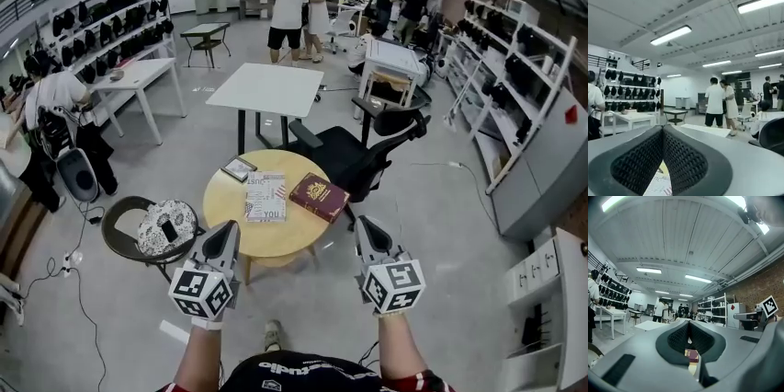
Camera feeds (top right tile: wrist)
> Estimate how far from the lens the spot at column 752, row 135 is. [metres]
2.812 metres
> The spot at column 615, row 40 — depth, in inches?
123.7 inches
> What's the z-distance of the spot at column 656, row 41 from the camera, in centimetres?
268.5 centimetres
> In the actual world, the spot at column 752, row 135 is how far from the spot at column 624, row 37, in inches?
170.4 inches
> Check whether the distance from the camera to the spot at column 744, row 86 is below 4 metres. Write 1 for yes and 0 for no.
0
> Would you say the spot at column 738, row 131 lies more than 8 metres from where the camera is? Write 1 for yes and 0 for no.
0
